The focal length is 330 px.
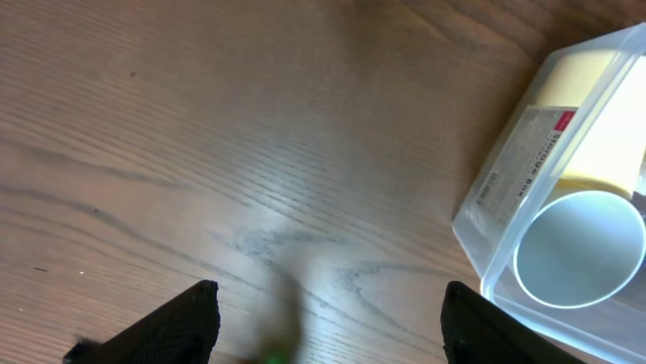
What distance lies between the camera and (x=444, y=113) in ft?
0.853

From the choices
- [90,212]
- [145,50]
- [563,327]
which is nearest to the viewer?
[563,327]

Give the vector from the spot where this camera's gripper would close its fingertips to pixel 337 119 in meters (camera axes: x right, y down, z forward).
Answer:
(0.011, -0.084, 0.169)

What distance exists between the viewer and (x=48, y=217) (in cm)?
29.8

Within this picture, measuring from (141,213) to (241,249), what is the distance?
0.311 feet

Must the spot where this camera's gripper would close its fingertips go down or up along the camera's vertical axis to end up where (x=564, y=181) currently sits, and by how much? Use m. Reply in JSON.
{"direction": "up", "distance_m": 0.034}

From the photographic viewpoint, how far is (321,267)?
0.301 meters

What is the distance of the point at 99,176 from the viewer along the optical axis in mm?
284

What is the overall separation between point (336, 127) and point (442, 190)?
0.104 metres

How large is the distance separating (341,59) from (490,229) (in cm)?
16.3

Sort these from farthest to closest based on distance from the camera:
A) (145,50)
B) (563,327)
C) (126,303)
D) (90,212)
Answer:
(126,303)
(90,212)
(145,50)
(563,327)

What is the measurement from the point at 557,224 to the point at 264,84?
0.232m

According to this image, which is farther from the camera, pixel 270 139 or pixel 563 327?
pixel 270 139

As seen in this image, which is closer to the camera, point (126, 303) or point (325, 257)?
point (325, 257)

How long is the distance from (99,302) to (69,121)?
177 millimetres

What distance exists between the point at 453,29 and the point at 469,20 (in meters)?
0.013

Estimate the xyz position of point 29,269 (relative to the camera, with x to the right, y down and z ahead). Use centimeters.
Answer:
(-28.6, 8.4, 31.4)

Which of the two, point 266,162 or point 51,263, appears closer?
point 266,162

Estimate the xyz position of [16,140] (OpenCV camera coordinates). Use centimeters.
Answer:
(-26.5, -3.6, 27.8)

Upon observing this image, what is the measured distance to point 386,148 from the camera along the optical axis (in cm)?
26.9

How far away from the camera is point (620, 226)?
203 mm

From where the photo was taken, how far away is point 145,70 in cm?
25.8

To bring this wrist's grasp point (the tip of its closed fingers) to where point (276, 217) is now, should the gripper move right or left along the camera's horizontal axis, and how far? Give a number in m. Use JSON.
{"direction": "left", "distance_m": 0.043}

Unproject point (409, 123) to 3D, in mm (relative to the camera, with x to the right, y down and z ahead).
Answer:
(67, -47, 263)

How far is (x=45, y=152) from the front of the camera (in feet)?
0.919

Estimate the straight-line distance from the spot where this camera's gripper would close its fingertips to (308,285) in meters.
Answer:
0.221

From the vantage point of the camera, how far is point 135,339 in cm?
6.3
